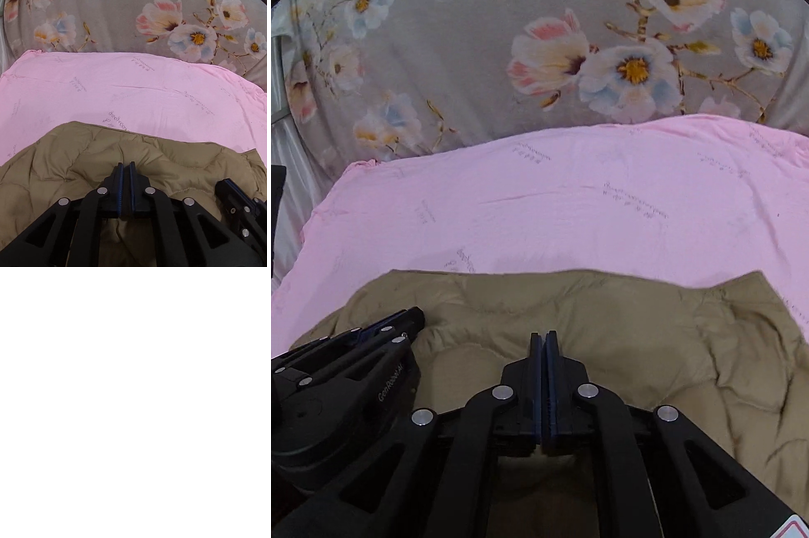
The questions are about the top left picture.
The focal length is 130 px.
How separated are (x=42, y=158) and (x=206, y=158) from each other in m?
0.198

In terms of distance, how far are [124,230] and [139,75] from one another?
14.88 inches

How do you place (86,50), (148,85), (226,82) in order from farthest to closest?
(86,50)
(226,82)
(148,85)

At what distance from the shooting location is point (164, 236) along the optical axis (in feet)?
0.131

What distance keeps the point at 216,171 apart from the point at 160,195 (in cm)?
8.3

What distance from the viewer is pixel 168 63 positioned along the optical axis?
1.346ft

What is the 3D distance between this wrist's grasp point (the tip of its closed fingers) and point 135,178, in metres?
0.041

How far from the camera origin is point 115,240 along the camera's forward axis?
73 mm

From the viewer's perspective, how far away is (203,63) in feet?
1.527

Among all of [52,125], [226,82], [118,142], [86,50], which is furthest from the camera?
[86,50]

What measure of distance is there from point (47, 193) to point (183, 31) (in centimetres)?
61.0

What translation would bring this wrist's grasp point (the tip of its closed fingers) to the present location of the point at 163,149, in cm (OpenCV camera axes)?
(4.1, -1.7, 0.7)

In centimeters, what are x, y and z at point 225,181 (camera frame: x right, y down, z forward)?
(9.3, 4.7, 9.5)

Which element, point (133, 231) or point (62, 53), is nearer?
point (133, 231)

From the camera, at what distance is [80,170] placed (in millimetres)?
120

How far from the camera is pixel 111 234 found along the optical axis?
75mm

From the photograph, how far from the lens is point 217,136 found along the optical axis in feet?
0.784

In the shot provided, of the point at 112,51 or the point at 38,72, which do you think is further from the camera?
the point at 112,51

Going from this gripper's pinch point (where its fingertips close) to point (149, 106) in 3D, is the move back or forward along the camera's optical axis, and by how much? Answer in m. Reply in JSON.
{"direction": "forward", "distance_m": 0.154}

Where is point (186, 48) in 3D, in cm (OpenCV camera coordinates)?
(23.6, -36.4, 42.2)

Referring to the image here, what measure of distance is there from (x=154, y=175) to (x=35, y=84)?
0.454 meters

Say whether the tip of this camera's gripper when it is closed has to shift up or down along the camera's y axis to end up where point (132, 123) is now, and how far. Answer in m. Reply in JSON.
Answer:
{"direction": "up", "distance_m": 0.054}

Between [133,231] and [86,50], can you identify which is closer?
[133,231]

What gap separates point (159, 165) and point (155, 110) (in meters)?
0.182

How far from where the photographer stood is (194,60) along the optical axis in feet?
1.532

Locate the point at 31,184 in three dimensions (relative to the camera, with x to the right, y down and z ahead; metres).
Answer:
(-0.120, 0.062, 0.104)

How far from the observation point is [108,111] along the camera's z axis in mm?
266
